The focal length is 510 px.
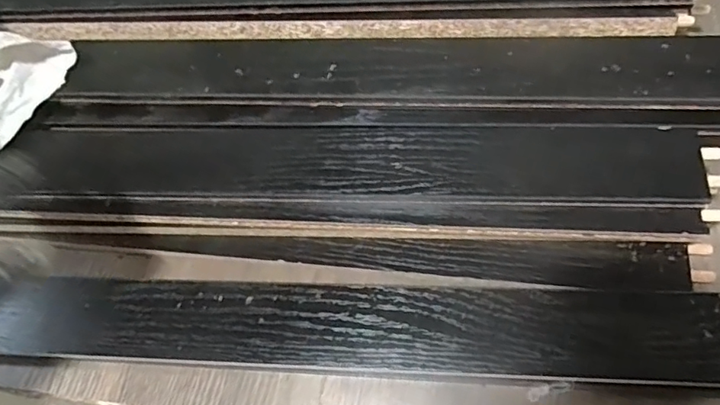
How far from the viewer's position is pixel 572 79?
1.125 feet

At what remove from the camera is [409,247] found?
38.3cm

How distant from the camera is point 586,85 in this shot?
1.116 ft

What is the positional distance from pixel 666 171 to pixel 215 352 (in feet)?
1.066

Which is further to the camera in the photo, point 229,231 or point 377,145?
point 229,231

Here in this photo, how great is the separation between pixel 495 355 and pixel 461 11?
252 mm

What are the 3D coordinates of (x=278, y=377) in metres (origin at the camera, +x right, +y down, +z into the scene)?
(-0.057, 0.124, 0.378)

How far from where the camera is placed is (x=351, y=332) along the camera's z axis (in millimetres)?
349

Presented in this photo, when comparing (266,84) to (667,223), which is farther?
(266,84)

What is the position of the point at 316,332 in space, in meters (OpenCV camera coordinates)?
(-0.028, 0.087, 0.353)

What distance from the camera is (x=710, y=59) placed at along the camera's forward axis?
0.325 metres

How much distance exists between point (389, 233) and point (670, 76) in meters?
0.222

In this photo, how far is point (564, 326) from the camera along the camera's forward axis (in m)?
0.323

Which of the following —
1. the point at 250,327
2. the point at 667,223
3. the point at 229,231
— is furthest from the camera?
the point at 229,231

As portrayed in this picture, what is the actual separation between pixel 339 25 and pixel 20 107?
25.5 centimetres

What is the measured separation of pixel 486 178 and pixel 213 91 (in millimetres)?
212

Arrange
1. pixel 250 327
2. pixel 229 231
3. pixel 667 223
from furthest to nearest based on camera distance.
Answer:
pixel 229 231, pixel 250 327, pixel 667 223

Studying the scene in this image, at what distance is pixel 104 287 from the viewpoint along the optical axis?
0.397 metres

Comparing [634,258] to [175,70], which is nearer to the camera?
[634,258]

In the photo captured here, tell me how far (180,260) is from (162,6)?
0.200 meters

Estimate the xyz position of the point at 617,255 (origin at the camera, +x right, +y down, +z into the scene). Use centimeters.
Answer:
(18.0, 3.7, 34.6)

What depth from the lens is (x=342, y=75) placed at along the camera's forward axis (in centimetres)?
37.9

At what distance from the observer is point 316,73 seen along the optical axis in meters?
0.382
